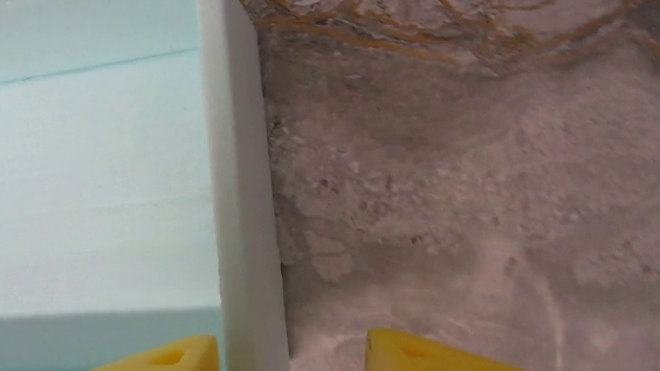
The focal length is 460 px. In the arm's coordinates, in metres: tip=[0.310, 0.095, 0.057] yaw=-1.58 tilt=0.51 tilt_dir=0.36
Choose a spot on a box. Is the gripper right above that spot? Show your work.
Box: pixel (94, 220)
Going straight down, the gripper lands at: (320, 303)
Offset right in the picture: about -0.073 m
Offset up in the picture: about 0.025 m
Picture right, in the arm's axes = (cos(yaw), sin(yaw)) = (cos(-1.58), sin(-1.58)) = (-0.009, -1.000)
Picture up, in the arm's axes = (-sin(yaw), cos(yaw)) = (1.000, -0.009)
Move = offset right * picture right + offset up * picture up = -0.073 * (-0.009, -1.000) + 0.025 * (1.000, -0.009) = (0.026, 0.073) m
Goal = tip + move = (0.310, 0.095) + (0.026, 0.073) = (0.336, 0.168) m
Distance to move = sqrt(0.026^2 + 0.073^2) = 0.077 m
Lined up (within 0.02 m)? 0.077 >= 0.02, so no
